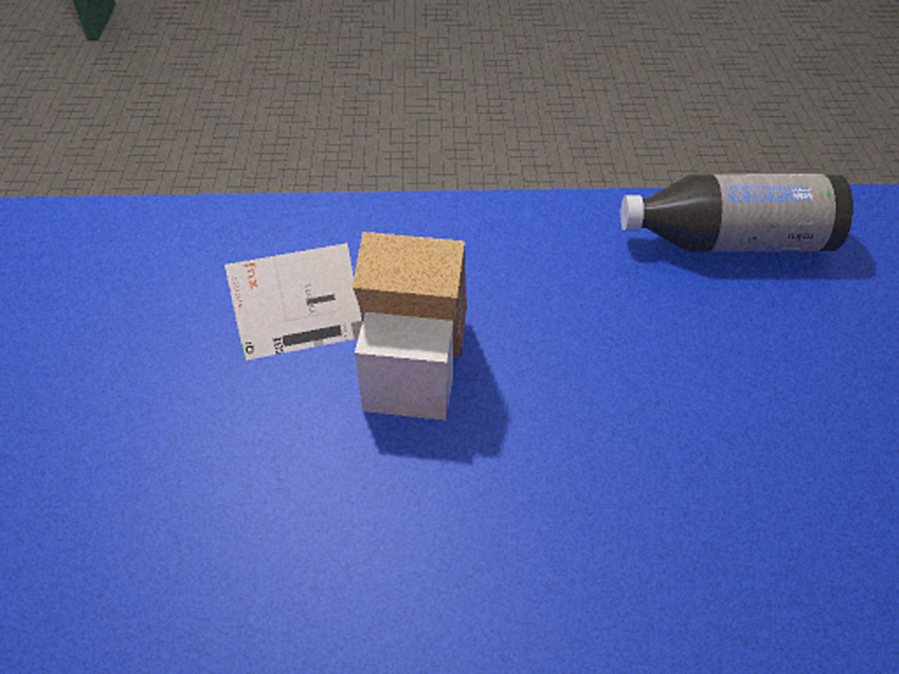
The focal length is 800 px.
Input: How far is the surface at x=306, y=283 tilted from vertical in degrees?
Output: About 42 deg
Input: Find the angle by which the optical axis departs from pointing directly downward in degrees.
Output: About 41 deg
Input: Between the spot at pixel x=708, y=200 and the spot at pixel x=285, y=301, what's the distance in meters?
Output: About 0.360 m
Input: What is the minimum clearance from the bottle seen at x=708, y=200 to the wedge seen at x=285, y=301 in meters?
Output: About 0.241 m
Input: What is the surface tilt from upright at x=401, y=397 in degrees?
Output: About 0 deg
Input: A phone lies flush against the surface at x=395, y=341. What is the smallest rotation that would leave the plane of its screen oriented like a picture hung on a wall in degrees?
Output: About 90 deg
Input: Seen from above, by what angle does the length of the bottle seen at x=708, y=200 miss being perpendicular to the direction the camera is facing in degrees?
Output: About 0 deg
